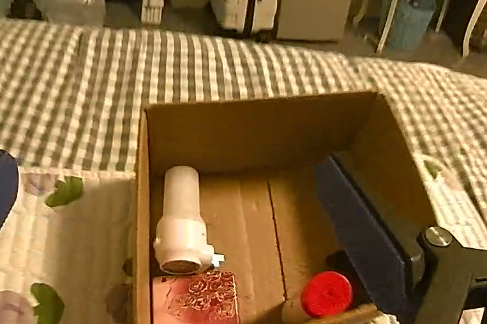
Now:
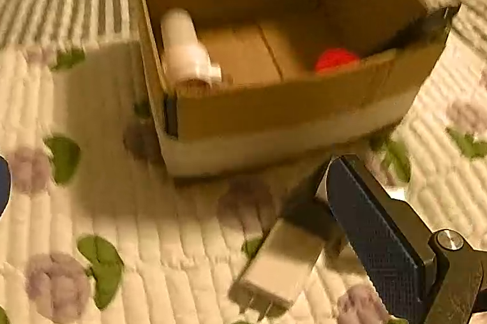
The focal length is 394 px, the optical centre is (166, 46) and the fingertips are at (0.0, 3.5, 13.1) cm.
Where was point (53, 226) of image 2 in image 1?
out of view
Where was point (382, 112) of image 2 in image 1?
[362, 311]
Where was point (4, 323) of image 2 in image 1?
out of view
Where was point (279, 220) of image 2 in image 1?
out of view
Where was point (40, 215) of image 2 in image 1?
out of view
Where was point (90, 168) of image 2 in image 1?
out of view
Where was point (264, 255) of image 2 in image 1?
out of view
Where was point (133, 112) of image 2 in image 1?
[121, 269]
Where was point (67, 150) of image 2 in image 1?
[51, 303]
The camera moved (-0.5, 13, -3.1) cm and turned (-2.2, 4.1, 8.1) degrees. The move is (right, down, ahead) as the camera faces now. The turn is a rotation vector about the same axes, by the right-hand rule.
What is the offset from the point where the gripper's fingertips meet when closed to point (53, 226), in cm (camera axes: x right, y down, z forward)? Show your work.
Match in image 1: out of view, so can't triangulate
Depth by eye ≈ 23.7 cm
Right of the camera ≈ -7.5 cm
Down from the camera ≈ 12.1 cm
From the fingertips = (right, down, depth) − fingertips = (-7.5, 12.1, 23.7) − (0.0, 3.5, 13.1) = (-7.5, 8.6, 10.6) cm
Would the fingertips close on that exact spot? no
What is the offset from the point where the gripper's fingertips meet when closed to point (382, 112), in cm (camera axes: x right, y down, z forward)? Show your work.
Match in image 1: (362, 311)
Lens distortion: too large to triangulate
Depth by eye ≈ 26.7 cm
Right of the camera ≈ 16.6 cm
Down from the camera ≈ 5.1 cm
From the fingertips = (right, down, depth) − fingertips = (16.6, 5.1, 26.7) − (0.0, 3.5, 13.1) = (16.6, 1.6, 13.6) cm
Would the fingertips close on that exact spot? no
